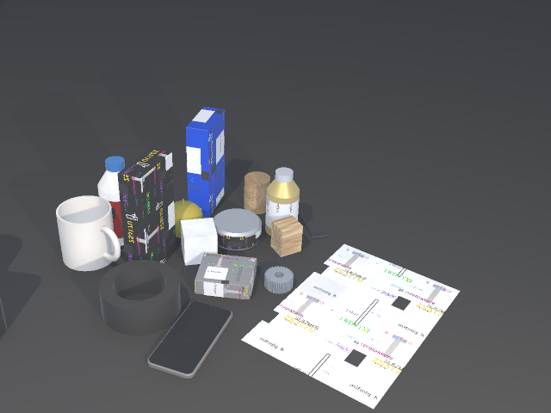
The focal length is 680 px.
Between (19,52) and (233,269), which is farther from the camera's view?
(19,52)

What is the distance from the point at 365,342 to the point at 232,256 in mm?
255

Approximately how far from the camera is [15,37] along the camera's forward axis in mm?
2002

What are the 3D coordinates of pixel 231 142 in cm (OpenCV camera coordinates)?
(-9.7, -14.0, 148.5)

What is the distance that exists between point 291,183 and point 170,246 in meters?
0.225

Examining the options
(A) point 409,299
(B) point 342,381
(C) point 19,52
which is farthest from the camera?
(C) point 19,52

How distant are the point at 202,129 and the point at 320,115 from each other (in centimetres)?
54.7

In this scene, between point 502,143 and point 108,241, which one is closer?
point 108,241

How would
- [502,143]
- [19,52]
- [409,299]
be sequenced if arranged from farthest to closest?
[19,52]
[502,143]
[409,299]

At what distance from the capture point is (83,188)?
4.242ft

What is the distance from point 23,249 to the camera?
1.123 metres

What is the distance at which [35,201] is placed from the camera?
1247 mm

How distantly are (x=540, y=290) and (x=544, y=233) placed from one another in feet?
0.579

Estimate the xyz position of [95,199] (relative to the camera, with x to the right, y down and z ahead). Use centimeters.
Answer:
(-29.2, -1.2, 110.3)

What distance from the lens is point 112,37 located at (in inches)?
80.30

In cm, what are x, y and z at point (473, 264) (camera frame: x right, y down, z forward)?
(33.2, 9.7, 114.0)

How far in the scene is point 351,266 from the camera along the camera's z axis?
112.1 centimetres

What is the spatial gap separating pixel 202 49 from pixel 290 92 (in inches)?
15.29

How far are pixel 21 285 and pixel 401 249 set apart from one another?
61.8 cm

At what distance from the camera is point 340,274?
1.102 meters

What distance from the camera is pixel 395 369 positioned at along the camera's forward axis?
0.927m

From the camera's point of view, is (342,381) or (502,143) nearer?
(342,381)

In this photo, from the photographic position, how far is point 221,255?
108.6 centimetres
